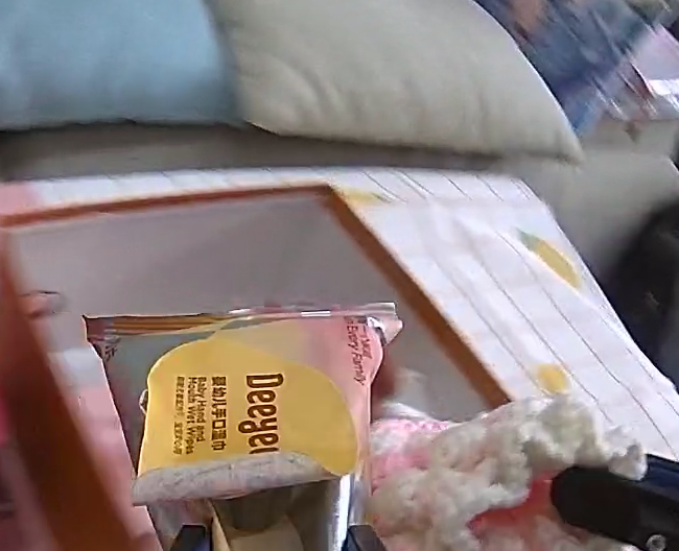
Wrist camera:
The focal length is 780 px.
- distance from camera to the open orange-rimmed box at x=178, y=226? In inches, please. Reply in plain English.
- Looks like 17.4 inches.
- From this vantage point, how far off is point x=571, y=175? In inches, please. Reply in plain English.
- 40.1 inches, roughly.
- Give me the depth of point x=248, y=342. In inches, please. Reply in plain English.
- Point x=248, y=342 sits about 6.5 inches away.
